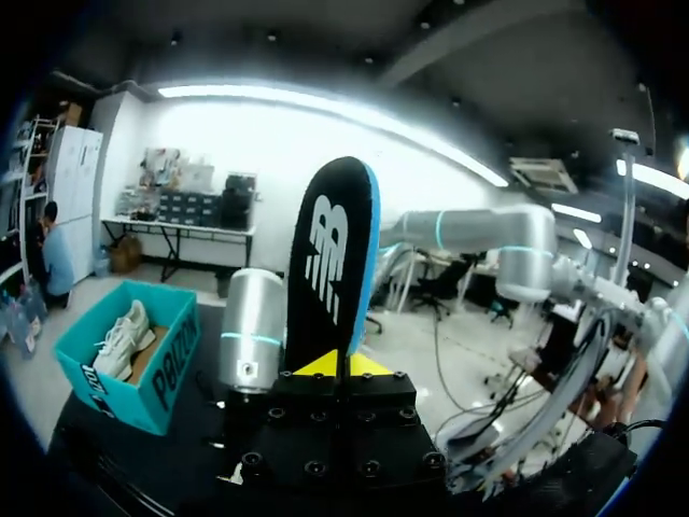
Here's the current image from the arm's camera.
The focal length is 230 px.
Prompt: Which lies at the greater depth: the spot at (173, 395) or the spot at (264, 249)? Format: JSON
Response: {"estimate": "spot at (264, 249)"}

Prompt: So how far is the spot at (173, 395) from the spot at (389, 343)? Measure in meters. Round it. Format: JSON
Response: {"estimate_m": 2.1}

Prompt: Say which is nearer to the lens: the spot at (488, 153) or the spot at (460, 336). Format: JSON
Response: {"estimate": "spot at (460, 336)"}

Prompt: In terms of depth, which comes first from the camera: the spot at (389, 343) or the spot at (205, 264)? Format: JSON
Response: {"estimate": "spot at (389, 343)"}

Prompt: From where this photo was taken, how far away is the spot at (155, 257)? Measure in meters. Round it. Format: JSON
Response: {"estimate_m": 2.5}

